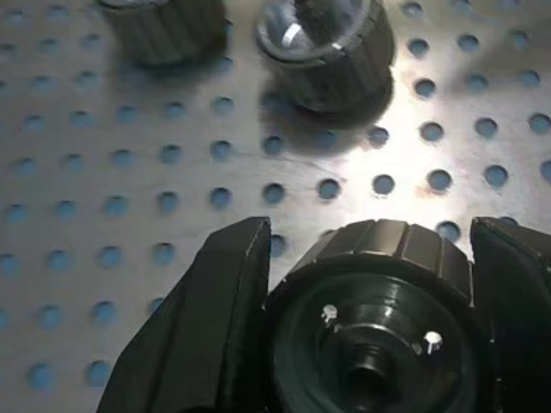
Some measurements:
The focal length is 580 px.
Is it point (x=154, y=403) or point (x=342, y=369) that's closer to the camera? Answer in a sentence. The closer one is point (x=154, y=403).
Please tell me the depth of point (x=188, y=399) as seen from the camera. [cm] No need to be exact. Tell me briefly. Roughly 6 centimetres.
Distance, point (x=44, y=242) to point (x=342, y=369)? [cm] No need to be exact. Tell me briefly. 11 centimetres
Relative to the camera, is point (x=142, y=176) nearer than the metal roller at (x=374, y=358)? no
What distance separates point (x=399, y=154) from the metal roller at (x=374, y=358)? [cm] No need to be exact. Tell me briefly. About 8 centimetres.
Depth of point (x=399, y=154) from the viewer? [cm] No need to be exact. Tell me briefly. About 16 centimetres from the camera.
